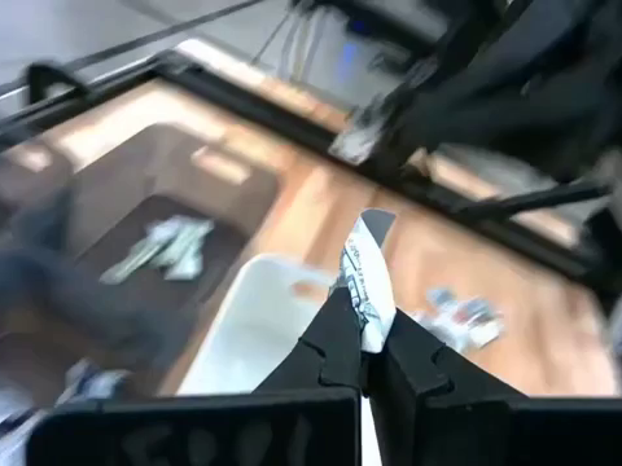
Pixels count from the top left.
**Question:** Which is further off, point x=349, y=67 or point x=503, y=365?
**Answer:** point x=349, y=67

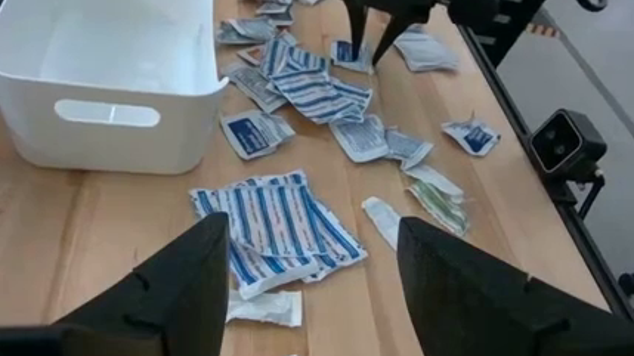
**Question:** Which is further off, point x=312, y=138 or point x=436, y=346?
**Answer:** point x=312, y=138

